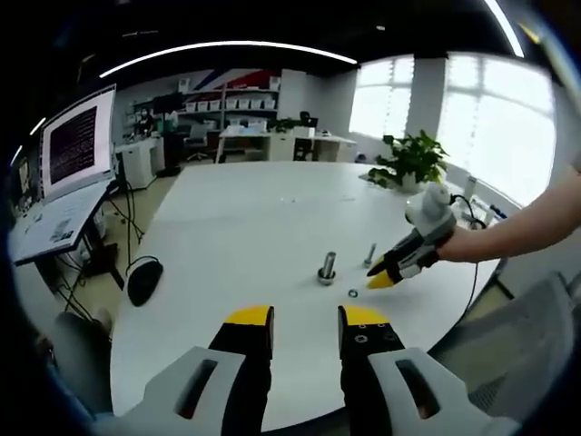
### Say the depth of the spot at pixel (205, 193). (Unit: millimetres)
665 mm

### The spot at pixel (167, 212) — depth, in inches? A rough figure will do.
21 in

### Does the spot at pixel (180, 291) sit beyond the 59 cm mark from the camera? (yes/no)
no

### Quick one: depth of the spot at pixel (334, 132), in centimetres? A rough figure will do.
476 cm

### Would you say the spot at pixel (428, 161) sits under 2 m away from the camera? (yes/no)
yes

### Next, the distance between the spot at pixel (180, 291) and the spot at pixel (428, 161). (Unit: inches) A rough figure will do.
46 in

